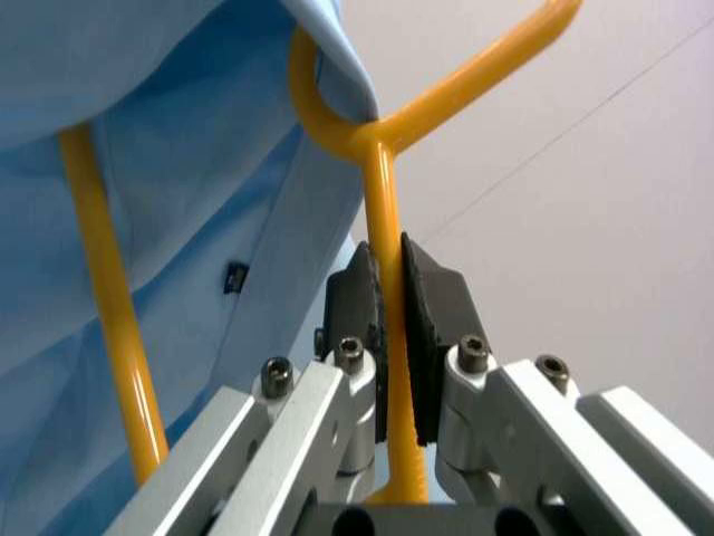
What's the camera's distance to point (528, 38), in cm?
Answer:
12.3
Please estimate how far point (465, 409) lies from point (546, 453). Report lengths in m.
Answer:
0.023
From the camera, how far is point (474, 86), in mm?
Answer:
125
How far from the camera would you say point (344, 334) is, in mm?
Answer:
95
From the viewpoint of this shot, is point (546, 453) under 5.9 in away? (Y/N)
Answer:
Y.
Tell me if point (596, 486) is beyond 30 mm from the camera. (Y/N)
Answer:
Y.
